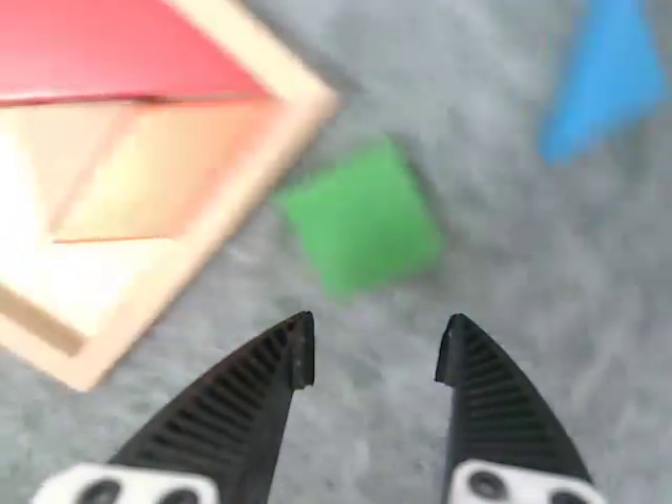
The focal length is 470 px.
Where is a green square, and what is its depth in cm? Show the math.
Position in the image: (362, 215)
Opposite edges: (306, 252), (426, 192)
Apparent size = √((426 − 306)² + (252 − 192)²) = 134 px
Real size ≈ 4.0 cm
Depth = focal length × real size ÷ apparent size = 470 × 4.0 ÷ 134 = 14.0 cm
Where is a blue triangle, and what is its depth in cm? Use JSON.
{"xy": [609, 79], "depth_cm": 12.2}
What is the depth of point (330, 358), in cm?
15.9
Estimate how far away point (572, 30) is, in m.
0.126
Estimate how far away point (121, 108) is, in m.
0.123
